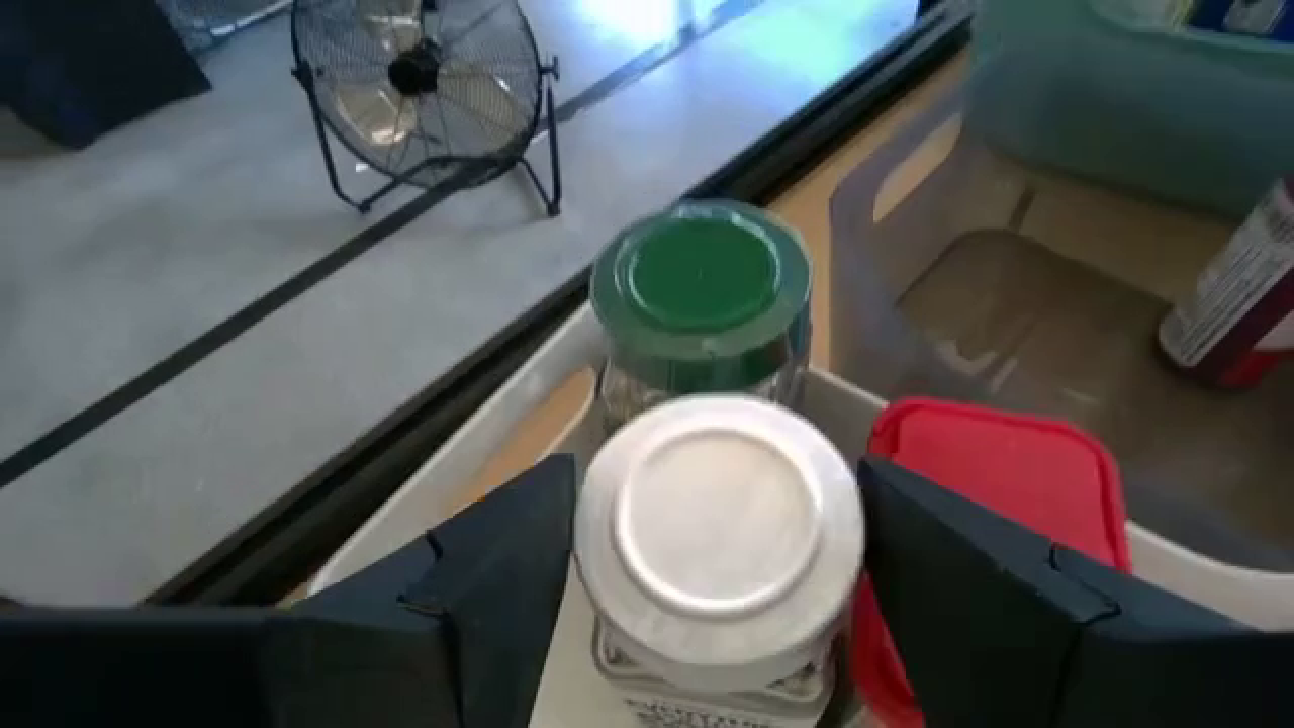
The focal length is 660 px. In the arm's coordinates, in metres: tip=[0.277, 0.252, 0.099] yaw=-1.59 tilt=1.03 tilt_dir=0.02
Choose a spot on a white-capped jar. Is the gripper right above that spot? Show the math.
White-capped jar: at (720, 504)
Where the gripper would land: (713, 484)
Offset right in the image ≈ 0.000 m
Offset up in the image ≈ -0.009 m
Image right, in the arm's axes = (cos(yaw), sin(yaw)) = (cos(-1.59), sin(-1.59)) = (-0.019, -1.000)
Image up, in the arm's axes = (-sin(yaw), cos(yaw)) = (1.000, -0.019)
Move = offset right × image right + offset up × image up = 0.000 × (-0.019, -1.000) + (-0.009) × (1.000, -0.019) = (-0.009, 0.000) m
New position = tip + move = (0.277, 0.252) + (-0.009, 0.000) = (0.268, 0.252) m
Length of the move = √((-0.009)² + 0.000²) = 0.009 m
Lined up (within 0.02 m)? 0.009 < 0.02, so yes
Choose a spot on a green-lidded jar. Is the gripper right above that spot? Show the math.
Green-lidded jar: at (700, 284)
Where the gripper would land: (713, 484)
Offset right in the image ≈ -0.001 m
Offset up in the image ≈ 0.040 m
Image right, in the arm's axes = (cos(yaw), sin(yaw)) = (cos(-1.59), sin(-1.59)) = (-0.019, -1.000)
Image up, in the arm's axes = (-sin(yaw), cos(yaw)) = (1.000, -0.019)
Move = offset right × image right + offset up × image up = -0.001 × (-0.019, -1.000) + 0.040 × (1.000, -0.019) = (0.040, 0.000) m
New position = tip + move = (0.277, 0.252) + (0.040, 0.000) = (0.317, 0.252) m
Length of the move = √(0.040² + 0.000²) = 0.040 m
Lined up (within 0.02 m)? 0.040 ≥ 0.02, so no
